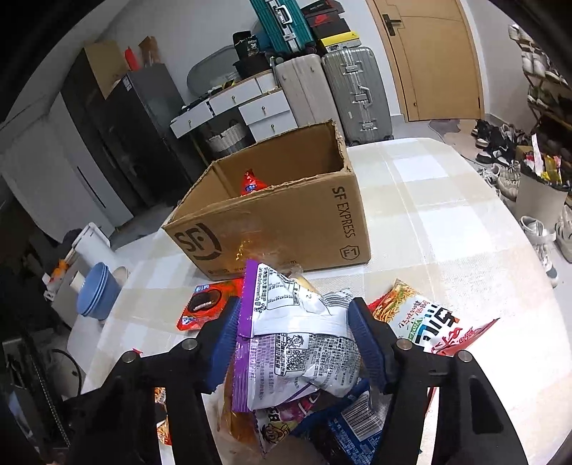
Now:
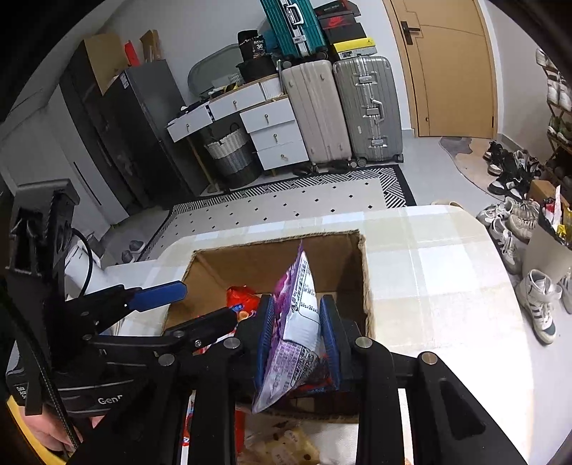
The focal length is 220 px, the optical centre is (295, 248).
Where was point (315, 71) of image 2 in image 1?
[305, 64]
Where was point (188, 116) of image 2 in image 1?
[189, 113]
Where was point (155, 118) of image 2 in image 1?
[158, 118]
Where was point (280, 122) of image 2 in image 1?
[276, 113]
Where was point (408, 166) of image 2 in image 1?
hidden
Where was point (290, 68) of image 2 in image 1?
[282, 63]
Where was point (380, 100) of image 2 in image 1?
[367, 86]
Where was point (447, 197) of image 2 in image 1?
hidden
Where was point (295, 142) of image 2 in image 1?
hidden
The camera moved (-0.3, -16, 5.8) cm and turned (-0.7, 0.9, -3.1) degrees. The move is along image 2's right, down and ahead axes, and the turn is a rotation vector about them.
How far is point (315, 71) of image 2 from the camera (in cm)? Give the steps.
Match in image 1: (305, 64)
Lens distortion: too large to triangulate
Estimated depth ≈ 103.4 cm
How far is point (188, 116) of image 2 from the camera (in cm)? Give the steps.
Match in image 1: (189, 113)
Lens distortion: too large to triangulate
Estimated depth ≈ 134.3 cm
